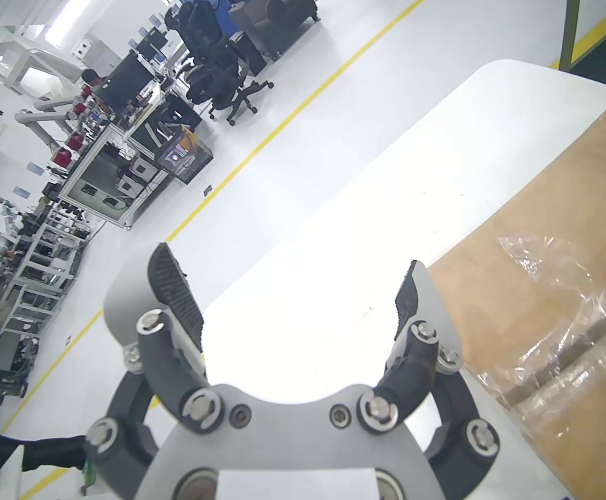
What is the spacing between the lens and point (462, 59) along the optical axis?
53.61 inches

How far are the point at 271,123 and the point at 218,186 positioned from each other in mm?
795

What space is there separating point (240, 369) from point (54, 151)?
13.471 ft

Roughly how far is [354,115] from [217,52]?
169.5cm

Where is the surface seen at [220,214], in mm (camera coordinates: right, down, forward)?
(-715, -308, 2015)

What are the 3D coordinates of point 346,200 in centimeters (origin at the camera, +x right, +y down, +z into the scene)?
(10.1, -11.4, 55.0)

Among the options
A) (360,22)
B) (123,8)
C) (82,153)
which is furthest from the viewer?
(123,8)

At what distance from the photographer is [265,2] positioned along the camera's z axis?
2.552 m

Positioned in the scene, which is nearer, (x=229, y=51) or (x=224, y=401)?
(x=224, y=401)

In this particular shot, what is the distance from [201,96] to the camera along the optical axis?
2.696 m

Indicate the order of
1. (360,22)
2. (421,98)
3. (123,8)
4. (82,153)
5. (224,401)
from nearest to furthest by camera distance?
1. (224,401)
2. (421,98)
3. (360,22)
4. (82,153)
5. (123,8)

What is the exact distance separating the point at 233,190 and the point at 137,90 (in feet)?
6.448

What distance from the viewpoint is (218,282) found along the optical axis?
5.409 feet

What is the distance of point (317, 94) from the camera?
2.029m

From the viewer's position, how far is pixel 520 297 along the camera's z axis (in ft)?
0.627

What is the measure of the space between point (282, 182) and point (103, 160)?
2.807 metres

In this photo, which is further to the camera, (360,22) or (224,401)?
(360,22)

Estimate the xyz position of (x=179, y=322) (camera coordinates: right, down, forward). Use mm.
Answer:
(-47, 27, 86)

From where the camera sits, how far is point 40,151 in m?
3.446

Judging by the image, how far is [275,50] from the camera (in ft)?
9.354

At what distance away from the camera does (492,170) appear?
40.7 cm

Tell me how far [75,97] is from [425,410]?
14.757 ft

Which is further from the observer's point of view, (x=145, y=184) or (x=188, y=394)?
(x=145, y=184)
